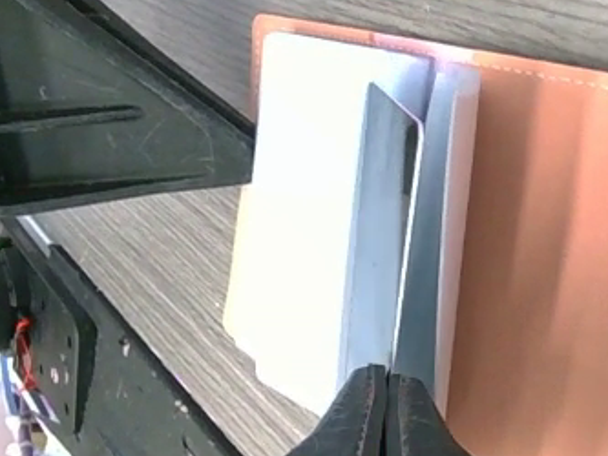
How far away from the viewer does point <382, 176> sit, in m? Roughly is fine. 0.18
Let me know the depth of point <495, 360>. Use m. Roughly is fine. 0.17
What distance separates point <495, 360> from point <579, 358>, in m? Roughly is fine. 0.02
From where the camera sits, does point <185, 234> lie nearer than point <579, 358>? No
